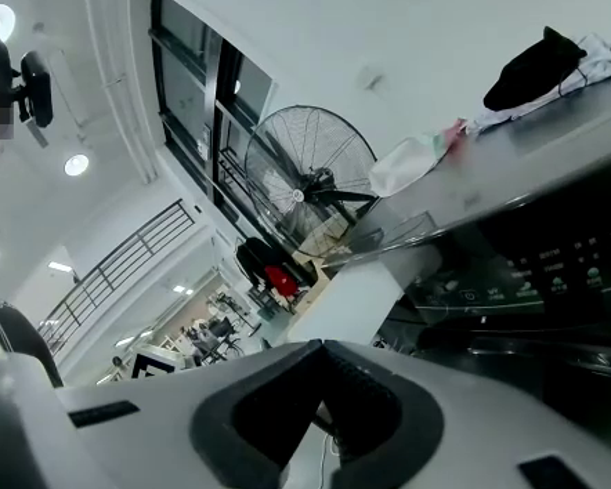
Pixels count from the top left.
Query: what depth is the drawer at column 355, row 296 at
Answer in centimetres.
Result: Depth: 29.6 cm.
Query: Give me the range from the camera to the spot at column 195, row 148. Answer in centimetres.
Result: Depth: 364.7 cm.
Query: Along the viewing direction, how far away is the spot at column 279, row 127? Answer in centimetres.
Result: I'd estimate 90.6 cm.
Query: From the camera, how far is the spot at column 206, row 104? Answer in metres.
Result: About 2.060 m.
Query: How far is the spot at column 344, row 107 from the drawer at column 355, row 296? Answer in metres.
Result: My estimate is 0.976 m.
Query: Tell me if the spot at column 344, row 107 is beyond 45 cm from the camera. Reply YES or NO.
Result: YES
